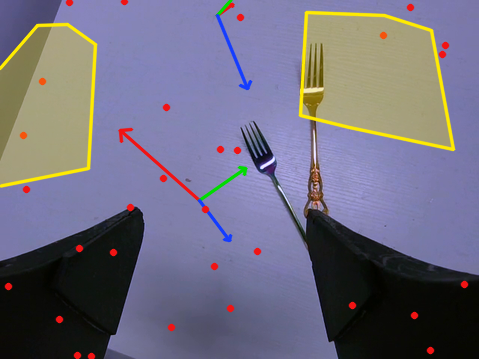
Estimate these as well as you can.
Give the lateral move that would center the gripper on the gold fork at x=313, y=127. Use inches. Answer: 3.7 inches to the right
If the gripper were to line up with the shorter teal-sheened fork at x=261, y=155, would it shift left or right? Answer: right
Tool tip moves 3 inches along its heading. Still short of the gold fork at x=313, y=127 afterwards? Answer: yes
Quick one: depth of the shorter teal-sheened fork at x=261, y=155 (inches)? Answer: 13.2 inches
